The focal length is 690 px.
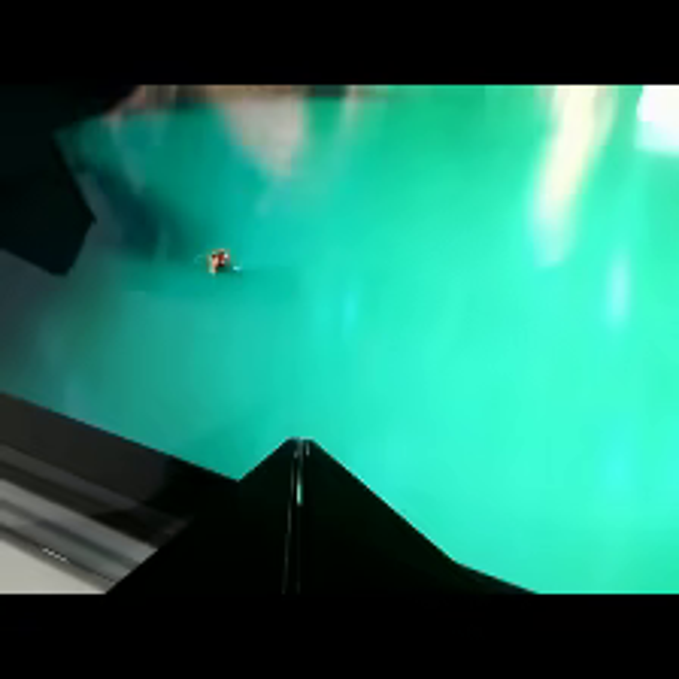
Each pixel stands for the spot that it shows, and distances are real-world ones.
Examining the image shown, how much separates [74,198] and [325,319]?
259 mm

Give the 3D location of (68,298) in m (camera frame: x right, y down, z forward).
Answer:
(-0.188, -0.065, 0.576)

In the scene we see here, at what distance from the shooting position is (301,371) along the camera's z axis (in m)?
0.47

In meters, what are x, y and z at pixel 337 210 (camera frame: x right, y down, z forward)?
(0.029, -0.112, 0.467)

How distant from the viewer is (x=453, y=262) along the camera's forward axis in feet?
1.40

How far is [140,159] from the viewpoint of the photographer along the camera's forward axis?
54.9 cm

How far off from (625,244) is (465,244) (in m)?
0.09

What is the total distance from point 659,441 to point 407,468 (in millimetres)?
140

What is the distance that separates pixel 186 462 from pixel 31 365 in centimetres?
18.1

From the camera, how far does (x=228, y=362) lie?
19.63 inches

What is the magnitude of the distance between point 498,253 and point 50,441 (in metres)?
0.38

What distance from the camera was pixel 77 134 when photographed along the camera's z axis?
1.915 ft

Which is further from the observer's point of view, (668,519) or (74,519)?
(74,519)

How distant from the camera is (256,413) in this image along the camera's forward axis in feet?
1.59

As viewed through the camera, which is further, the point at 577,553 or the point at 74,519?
the point at 74,519

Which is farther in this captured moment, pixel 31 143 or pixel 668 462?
pixel 31 143

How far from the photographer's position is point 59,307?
58.0cm

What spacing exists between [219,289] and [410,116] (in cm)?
17.6

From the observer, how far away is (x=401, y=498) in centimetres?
43.2

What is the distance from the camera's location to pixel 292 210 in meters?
0.48

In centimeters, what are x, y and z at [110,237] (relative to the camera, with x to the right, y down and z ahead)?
(-14.8, -11.2, 55.9)
